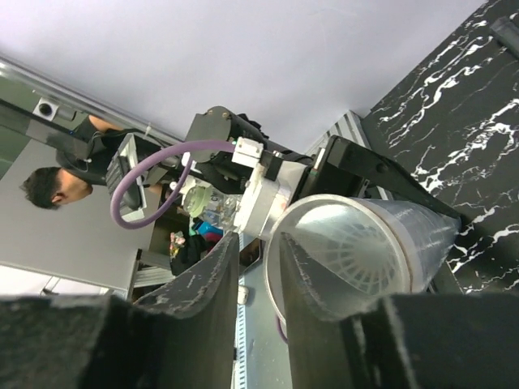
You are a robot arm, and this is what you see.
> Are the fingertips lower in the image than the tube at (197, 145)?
Yes
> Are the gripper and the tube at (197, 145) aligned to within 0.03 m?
No
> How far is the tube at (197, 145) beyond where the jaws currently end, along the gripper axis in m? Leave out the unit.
0.096
